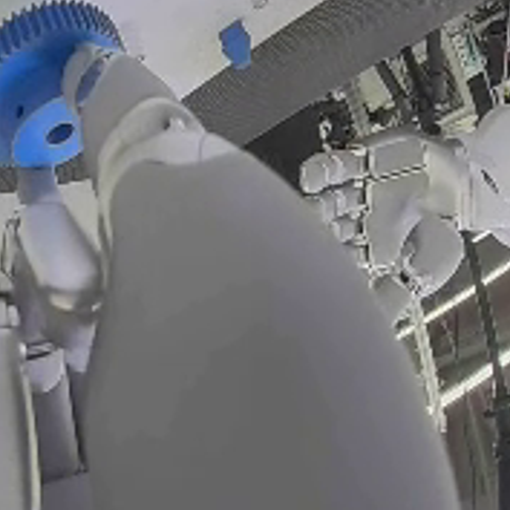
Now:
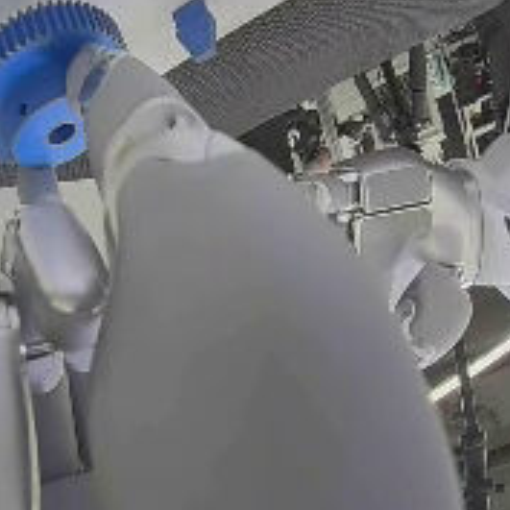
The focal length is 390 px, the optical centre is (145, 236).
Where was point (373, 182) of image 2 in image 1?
[378, 154]
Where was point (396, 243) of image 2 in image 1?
[400, 202]
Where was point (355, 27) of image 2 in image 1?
[364, 29]
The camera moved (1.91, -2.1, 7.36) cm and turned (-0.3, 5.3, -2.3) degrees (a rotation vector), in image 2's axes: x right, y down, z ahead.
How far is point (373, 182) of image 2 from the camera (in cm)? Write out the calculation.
Match in image 1: (378, 154)
Lens distortion: too large to triangulate
Depth by eye ≈ 20.3 cm
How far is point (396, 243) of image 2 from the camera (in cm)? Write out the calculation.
Match in image 1: (400, 202)
Lens distortion: too large to triangulate
Depth by eye ≈ 20.5 cm
